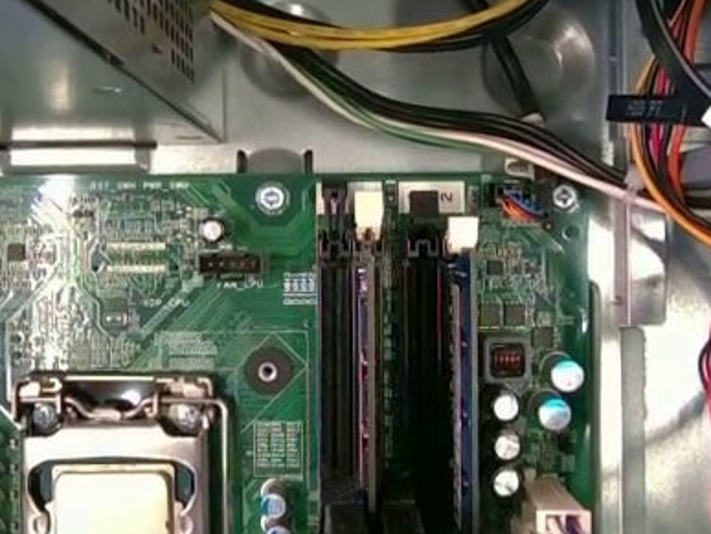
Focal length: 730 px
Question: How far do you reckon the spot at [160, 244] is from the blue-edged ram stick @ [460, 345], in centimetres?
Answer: Just about 7.7 cm.

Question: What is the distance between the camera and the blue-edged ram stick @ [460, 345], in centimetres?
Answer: 16.0 cm, roughly.

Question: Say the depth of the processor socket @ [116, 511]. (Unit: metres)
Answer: It's 0.177 m away.

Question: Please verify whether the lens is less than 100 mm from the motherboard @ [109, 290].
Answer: No

